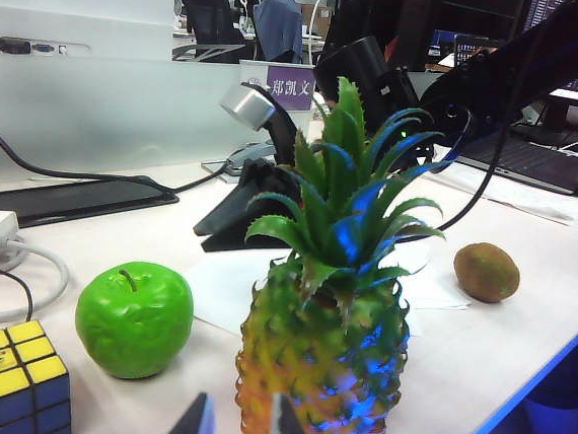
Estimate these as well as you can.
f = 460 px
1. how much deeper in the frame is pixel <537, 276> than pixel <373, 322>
It's 32.7 centimeters deeper.
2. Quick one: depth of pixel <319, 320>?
Close to 23.8 centimeters.
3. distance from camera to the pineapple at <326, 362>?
That's 23.9 centimeters.
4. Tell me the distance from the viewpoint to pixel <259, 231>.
Looks like 24.5 centimeters.
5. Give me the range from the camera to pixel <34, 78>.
Depth: 60.3 centimeters.
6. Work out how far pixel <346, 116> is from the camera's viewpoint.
21.0 centimeters.
